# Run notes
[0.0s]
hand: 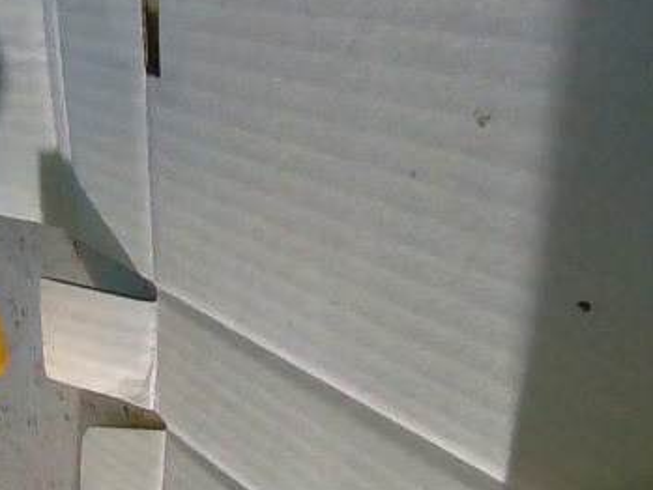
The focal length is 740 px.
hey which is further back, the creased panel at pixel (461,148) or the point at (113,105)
point at (113,105)
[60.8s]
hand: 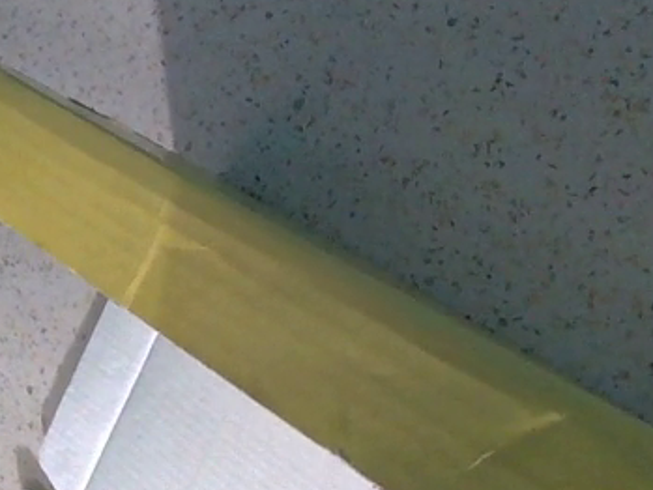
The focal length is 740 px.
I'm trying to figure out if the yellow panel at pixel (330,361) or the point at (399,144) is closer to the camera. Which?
yellow panel at pixel (330,361)
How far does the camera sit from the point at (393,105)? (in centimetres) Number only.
26.9
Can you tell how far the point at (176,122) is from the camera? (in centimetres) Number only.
30.9
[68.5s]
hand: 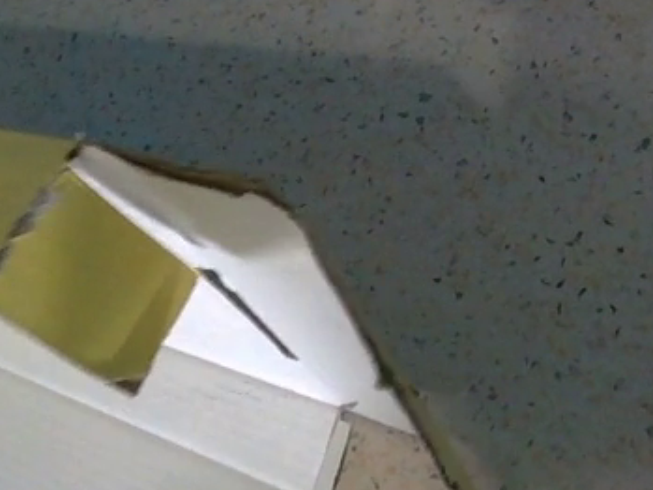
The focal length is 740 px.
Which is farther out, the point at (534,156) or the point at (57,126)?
point at (57,126)
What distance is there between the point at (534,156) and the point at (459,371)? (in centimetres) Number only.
7.2
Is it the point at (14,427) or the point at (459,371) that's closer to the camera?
point at (459,371)
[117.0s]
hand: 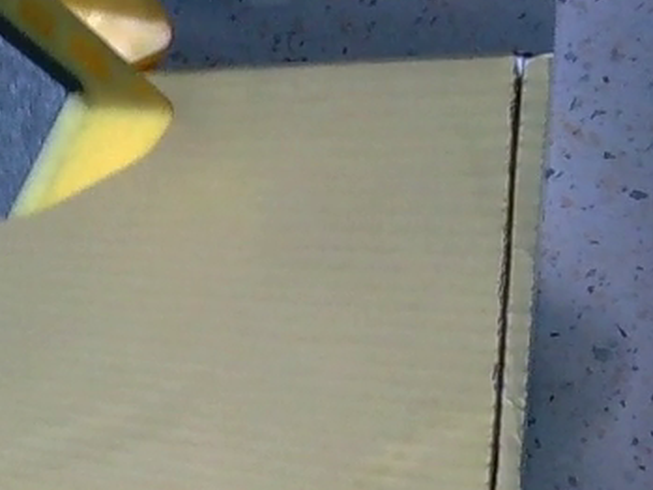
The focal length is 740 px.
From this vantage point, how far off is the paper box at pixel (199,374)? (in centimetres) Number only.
18.2
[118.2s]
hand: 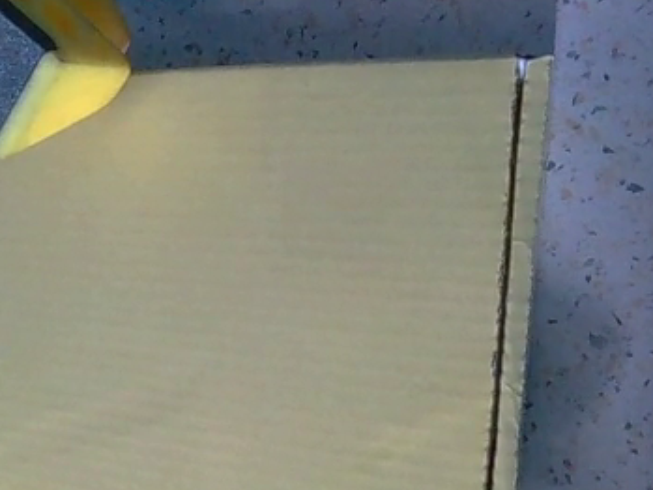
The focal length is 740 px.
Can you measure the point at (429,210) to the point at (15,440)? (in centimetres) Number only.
13.7
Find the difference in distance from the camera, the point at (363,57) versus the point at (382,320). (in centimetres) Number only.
4.2
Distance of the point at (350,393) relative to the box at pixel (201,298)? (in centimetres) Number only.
4.6
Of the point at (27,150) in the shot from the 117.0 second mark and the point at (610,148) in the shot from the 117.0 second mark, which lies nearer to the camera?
point at (27,150) in the shot from the 117.0 second mark
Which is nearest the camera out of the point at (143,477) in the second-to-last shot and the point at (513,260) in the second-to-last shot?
point at (513,260) in the second-to-last shot
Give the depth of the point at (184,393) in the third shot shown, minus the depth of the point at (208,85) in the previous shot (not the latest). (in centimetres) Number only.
5.6
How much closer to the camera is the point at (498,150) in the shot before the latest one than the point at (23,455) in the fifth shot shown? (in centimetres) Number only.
4.8
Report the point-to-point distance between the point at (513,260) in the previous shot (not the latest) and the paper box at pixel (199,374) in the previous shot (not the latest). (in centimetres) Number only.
8.2
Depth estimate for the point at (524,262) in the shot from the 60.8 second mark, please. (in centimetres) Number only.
24.2
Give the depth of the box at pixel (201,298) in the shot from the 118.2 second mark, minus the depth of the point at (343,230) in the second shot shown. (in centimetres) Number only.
-8.4
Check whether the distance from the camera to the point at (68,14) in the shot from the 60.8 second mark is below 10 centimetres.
Nope.
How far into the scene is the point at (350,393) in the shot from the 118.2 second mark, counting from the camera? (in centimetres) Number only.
17.2
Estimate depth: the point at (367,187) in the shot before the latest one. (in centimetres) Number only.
16.9
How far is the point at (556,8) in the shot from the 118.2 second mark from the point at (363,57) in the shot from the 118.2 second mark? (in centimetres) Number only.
5.2
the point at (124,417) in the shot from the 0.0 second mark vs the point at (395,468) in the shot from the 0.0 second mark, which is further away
point at (124,417) in the shot from the 0.0 second mark
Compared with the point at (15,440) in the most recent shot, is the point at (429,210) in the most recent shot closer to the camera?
Yep.
